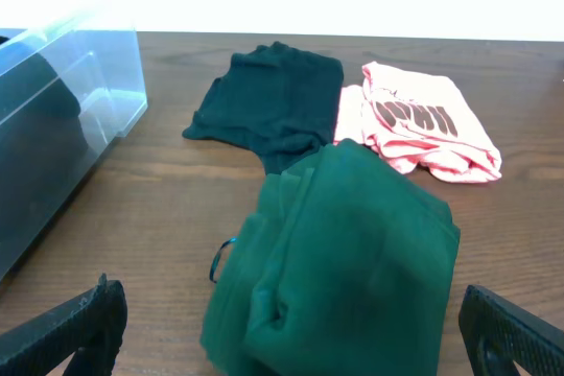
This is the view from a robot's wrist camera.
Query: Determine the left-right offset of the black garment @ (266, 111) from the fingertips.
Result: 1.2 in left
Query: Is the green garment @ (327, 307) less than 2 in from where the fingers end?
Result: no
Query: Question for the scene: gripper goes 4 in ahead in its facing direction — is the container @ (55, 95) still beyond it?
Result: yes
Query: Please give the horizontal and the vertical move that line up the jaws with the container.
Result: 6.9 in left, 1.2 in up
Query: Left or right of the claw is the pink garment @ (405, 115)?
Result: right
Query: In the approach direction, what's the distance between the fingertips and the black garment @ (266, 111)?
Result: roughly 11.6 in
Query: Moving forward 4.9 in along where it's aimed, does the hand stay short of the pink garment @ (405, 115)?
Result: yes
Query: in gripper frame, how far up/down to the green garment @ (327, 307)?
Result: 2.1 in down
